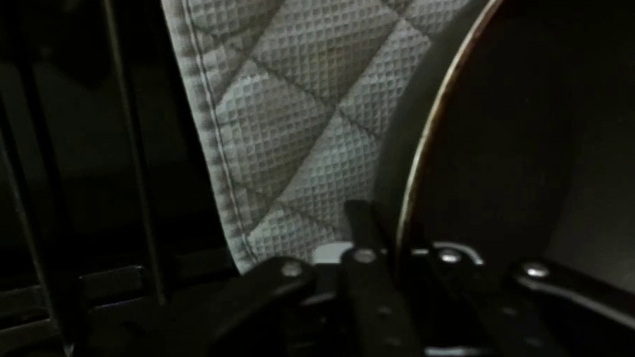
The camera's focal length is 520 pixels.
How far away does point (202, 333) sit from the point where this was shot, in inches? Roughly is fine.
4
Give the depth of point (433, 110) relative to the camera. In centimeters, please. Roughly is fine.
14
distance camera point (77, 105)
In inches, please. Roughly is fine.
10
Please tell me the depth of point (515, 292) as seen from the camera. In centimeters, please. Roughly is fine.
12
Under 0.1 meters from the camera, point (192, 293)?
No.
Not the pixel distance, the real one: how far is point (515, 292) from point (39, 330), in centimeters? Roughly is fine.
25
